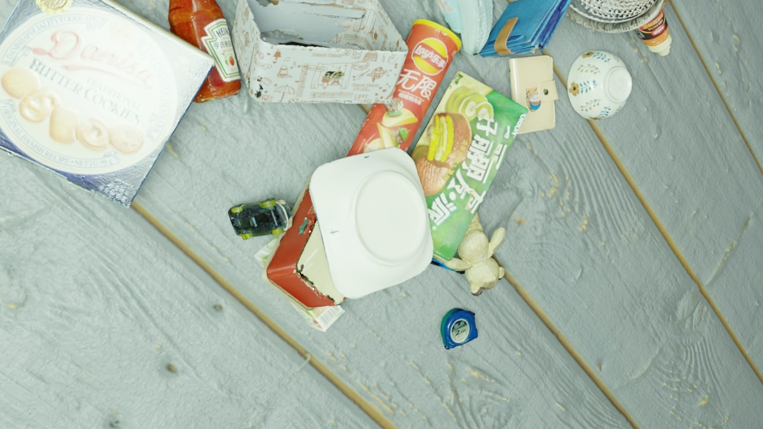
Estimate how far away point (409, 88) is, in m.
0.858
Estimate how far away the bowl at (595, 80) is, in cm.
109.0
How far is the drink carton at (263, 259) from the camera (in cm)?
85.0
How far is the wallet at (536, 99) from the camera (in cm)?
104.0
